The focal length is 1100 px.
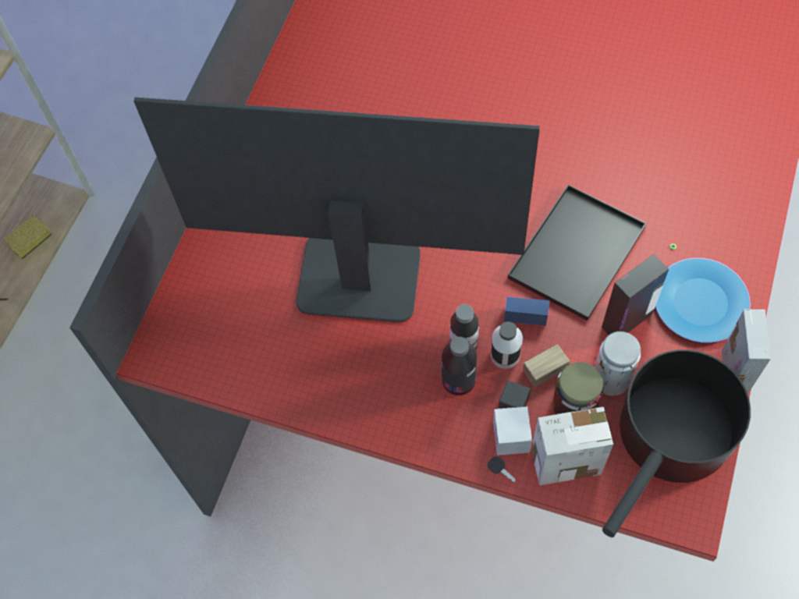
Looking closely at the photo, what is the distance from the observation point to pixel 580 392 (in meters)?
1.826

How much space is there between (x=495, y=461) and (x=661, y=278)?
0.420m

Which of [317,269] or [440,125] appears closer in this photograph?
[440,125]

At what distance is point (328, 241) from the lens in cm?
209.1

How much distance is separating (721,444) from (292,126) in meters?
0.909

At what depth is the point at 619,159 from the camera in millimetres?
2161

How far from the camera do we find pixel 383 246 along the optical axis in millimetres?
2082

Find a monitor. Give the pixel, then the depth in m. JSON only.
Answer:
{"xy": [348, 190], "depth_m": 1.783}

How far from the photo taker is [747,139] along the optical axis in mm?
2170

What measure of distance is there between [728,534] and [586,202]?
1.090 metres

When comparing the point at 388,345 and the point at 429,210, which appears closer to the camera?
the point at 429,210

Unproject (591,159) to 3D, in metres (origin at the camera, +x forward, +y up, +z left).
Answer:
(2.163, 0.276, -0.379)

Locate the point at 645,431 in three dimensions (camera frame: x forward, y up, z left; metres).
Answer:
(1.902, -0.229, -0.426)

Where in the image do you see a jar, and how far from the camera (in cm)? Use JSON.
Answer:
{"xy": [618, 362], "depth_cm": 182.0}

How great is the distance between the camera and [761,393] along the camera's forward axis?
289.7 cm

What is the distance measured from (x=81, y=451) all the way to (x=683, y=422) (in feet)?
5.480

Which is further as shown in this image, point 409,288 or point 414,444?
point 409,288

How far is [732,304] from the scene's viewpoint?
200.1cm

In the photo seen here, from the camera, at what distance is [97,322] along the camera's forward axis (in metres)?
1.861
